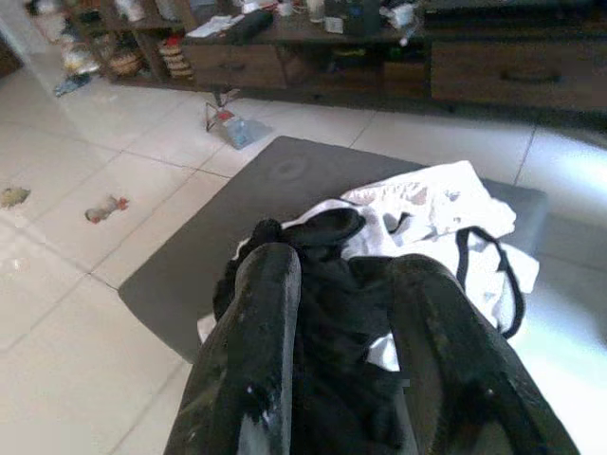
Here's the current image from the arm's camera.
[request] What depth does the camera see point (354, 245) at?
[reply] 39.3 centimetres
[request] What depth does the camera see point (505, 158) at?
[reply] 116.1 centimetres
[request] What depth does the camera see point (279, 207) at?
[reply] 67.2 centimetres
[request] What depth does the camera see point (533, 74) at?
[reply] 98.9 centimetres
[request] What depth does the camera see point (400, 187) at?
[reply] 54.9 centimetres
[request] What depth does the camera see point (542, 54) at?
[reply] 94.5 centimetres
